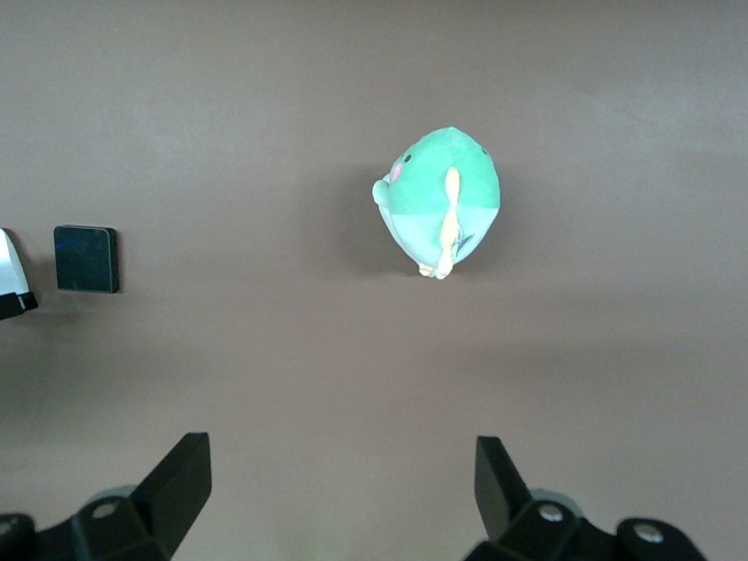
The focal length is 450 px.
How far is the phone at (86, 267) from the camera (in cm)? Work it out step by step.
Actual size ≈ 8.6 cm
Edges: (86, 226), (86, 291)
Size in the image = 291 − 226 = 65 px
Distance from the camera = focal length × actual size ÷ size in the image = 450 × 8.6 ÷ 65 = 59.5 cm
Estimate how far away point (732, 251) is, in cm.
57.1
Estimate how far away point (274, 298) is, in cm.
59.4
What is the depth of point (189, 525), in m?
0.133
